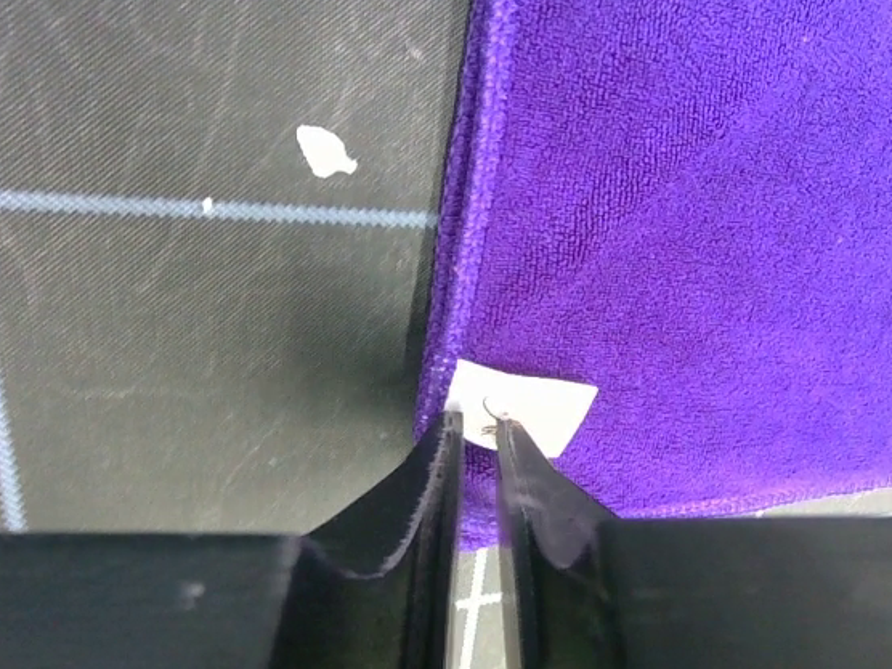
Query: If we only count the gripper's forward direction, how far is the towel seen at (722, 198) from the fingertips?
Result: 4.6 centimeters
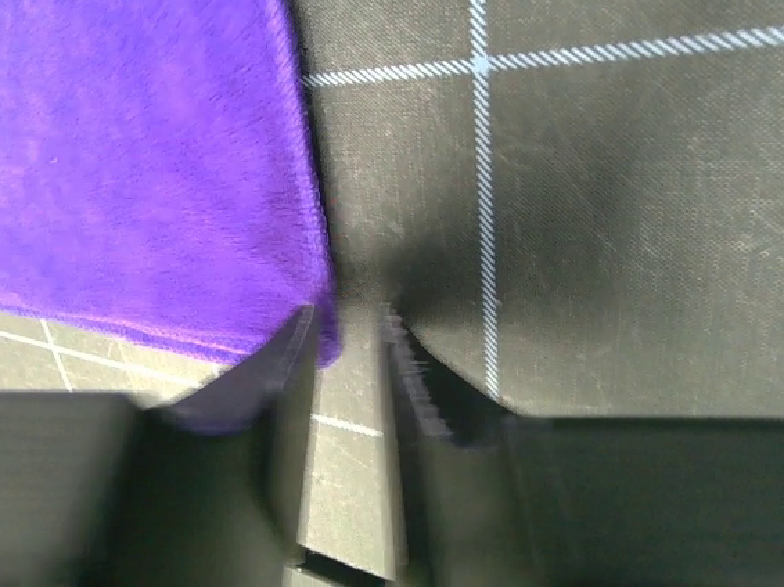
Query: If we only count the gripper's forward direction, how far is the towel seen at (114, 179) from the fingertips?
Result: 5.0 centimeters
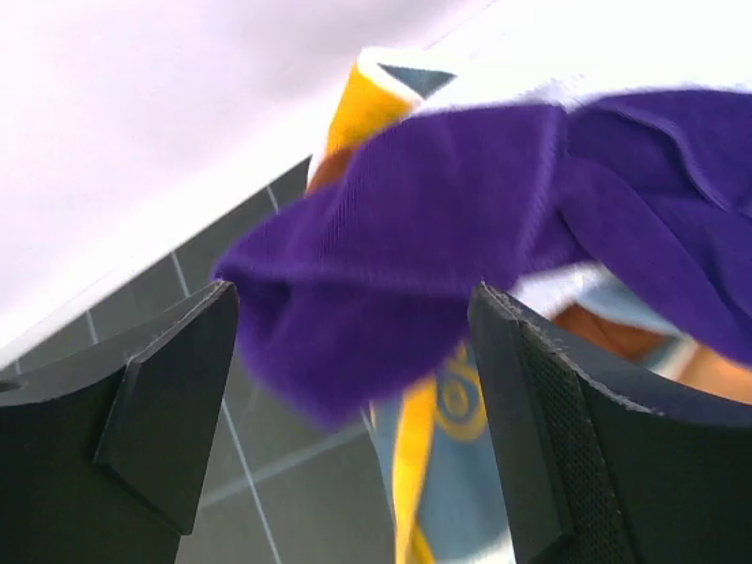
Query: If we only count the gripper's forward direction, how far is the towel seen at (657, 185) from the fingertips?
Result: 7.4 centimeters
